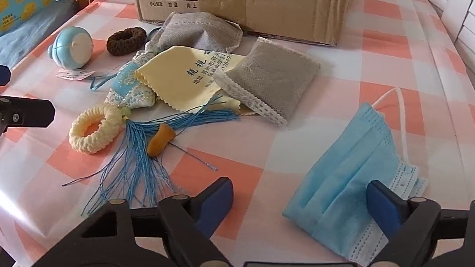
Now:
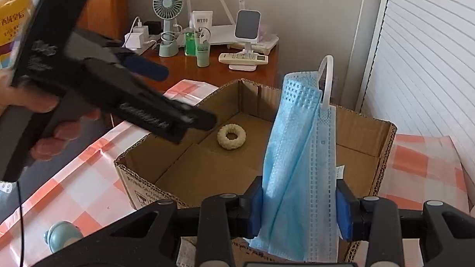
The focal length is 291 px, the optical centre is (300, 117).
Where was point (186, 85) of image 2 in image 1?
out of view
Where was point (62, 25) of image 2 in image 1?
moved
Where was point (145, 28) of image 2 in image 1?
out of view
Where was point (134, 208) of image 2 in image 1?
[139, 20]
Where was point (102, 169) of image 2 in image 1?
[102, 12]
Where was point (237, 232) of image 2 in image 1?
on the gripper
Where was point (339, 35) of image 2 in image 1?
out of view
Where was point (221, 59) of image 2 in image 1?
out of view
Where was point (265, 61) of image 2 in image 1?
out of view
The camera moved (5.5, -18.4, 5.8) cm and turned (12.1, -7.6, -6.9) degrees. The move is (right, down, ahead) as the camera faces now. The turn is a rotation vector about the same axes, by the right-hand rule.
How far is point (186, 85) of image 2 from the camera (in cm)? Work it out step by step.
Match in image 1: out of view, so can't triangulate
Estimated depth: about 55.5 cm
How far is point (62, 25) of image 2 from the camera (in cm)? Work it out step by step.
Match in image 1: it moved, so can't triangulate
Estimated depth: about 12.2 cm
